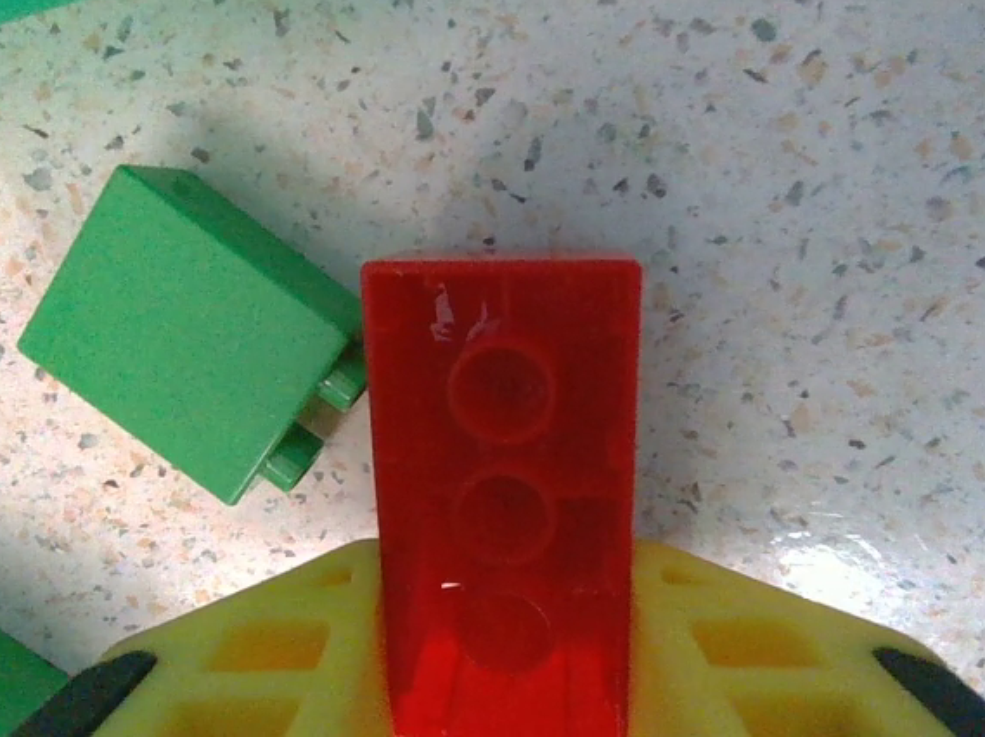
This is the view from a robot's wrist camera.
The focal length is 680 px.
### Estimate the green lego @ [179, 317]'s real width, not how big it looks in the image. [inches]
1.5 inches

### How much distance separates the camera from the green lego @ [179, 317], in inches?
3.6 inches

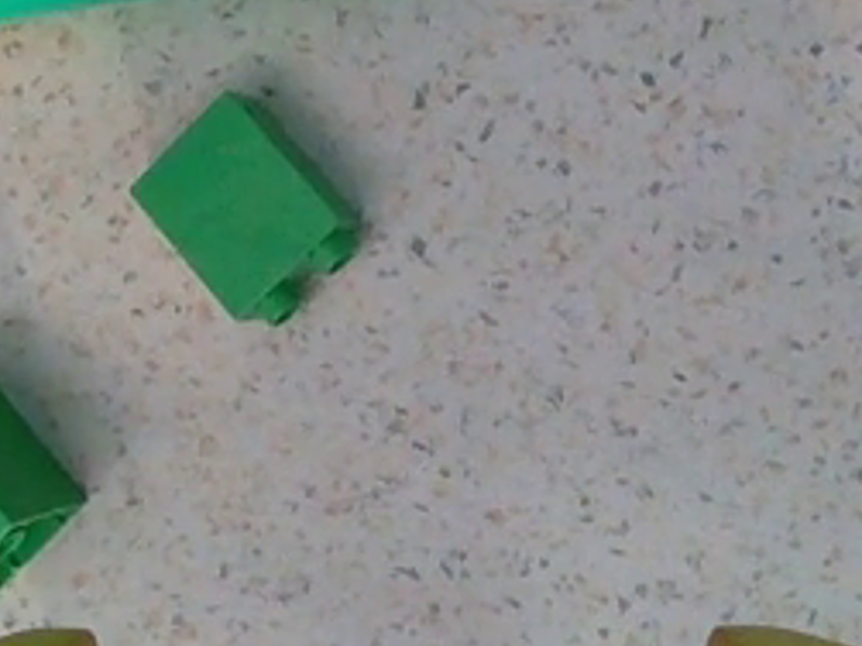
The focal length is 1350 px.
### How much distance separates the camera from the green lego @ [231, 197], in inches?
11.1 inches

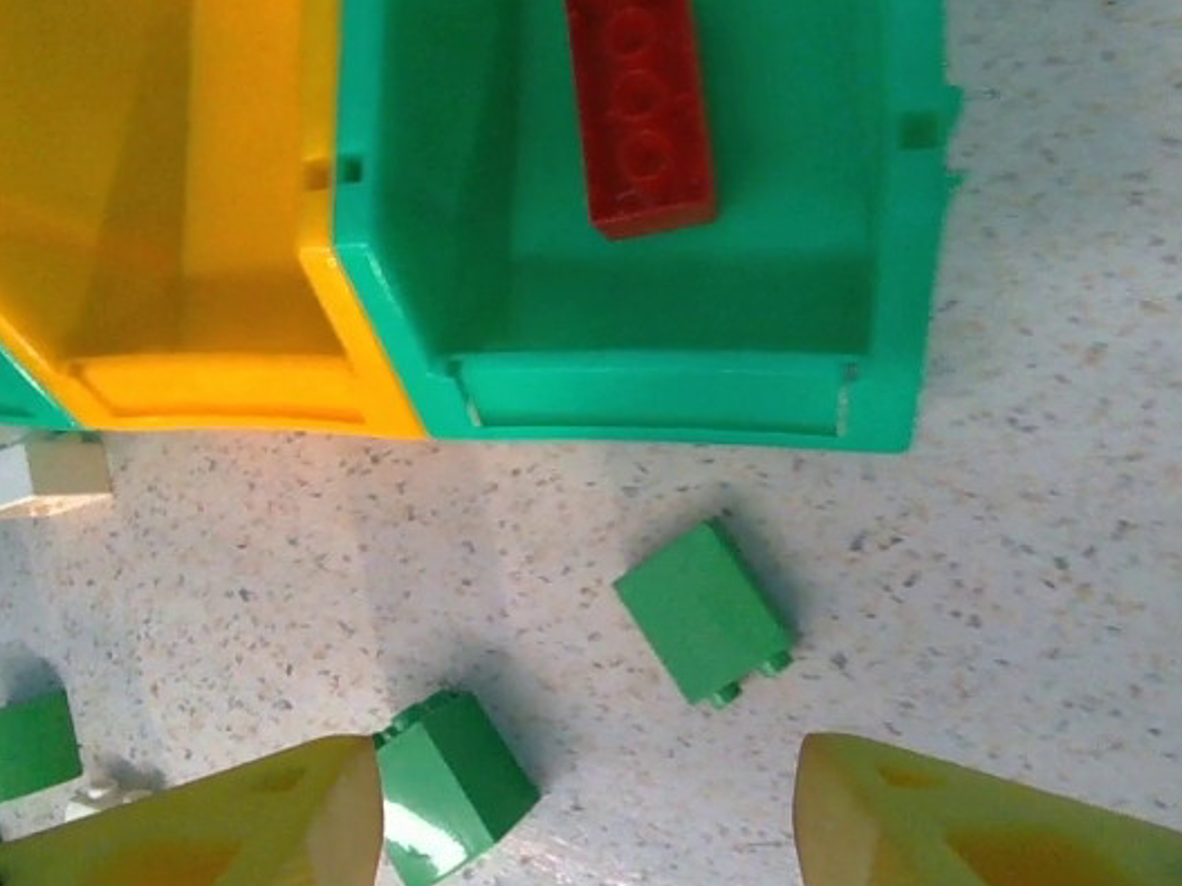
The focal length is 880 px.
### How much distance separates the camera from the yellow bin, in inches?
10.8 inches

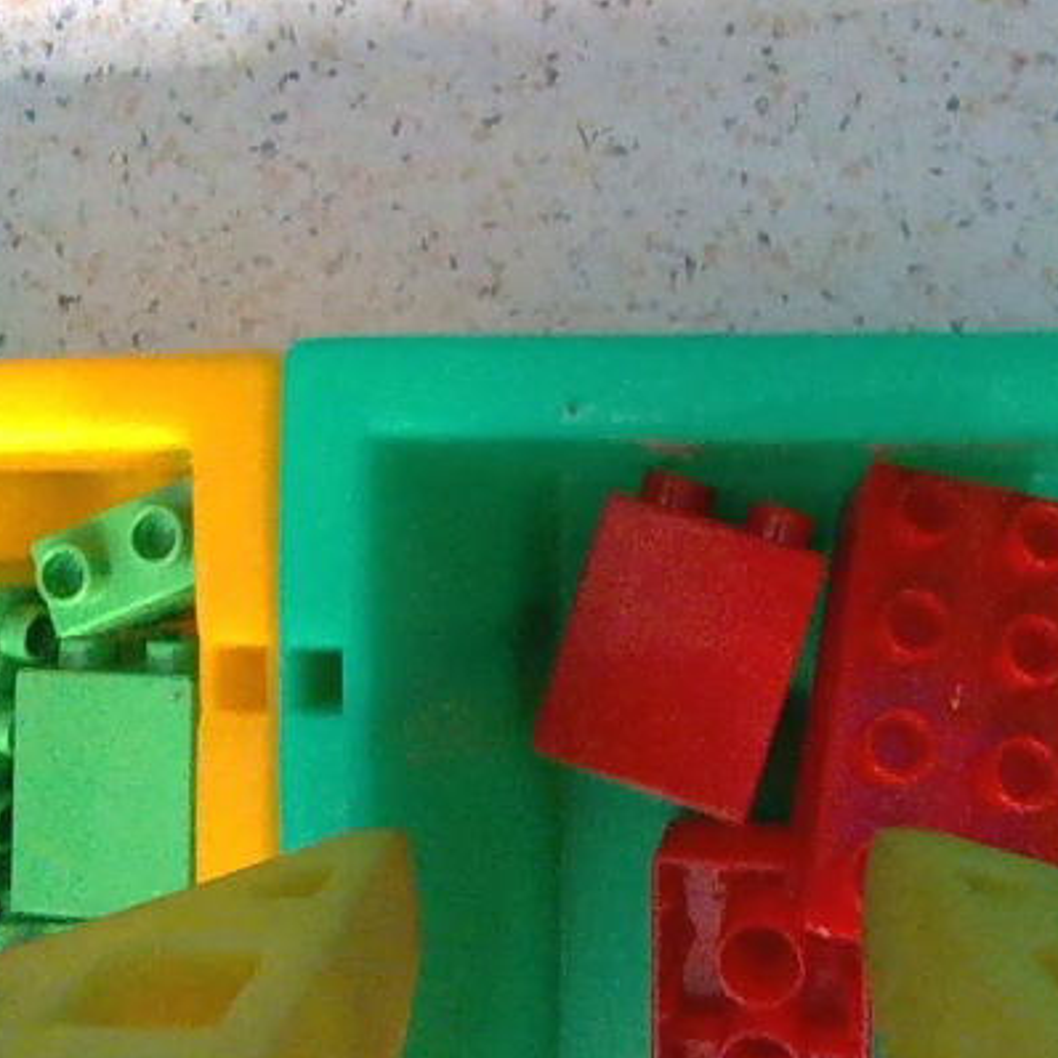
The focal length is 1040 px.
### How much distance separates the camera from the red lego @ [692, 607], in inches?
5.4 inches

